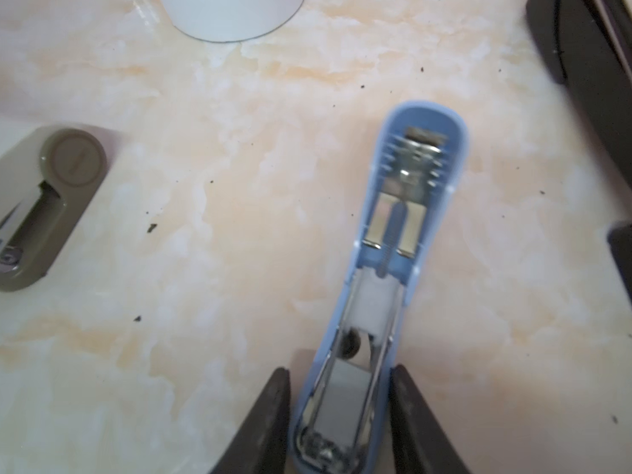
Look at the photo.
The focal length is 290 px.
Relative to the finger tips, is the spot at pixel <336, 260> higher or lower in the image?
higher
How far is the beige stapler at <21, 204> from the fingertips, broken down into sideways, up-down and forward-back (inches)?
left by 4.8 inches, then up by 1.7 inches, then forward by 1.7 inches
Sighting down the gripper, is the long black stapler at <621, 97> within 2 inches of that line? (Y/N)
N
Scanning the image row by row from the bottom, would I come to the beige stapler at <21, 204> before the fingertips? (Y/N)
N
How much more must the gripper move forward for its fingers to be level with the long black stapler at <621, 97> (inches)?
2.3 inches
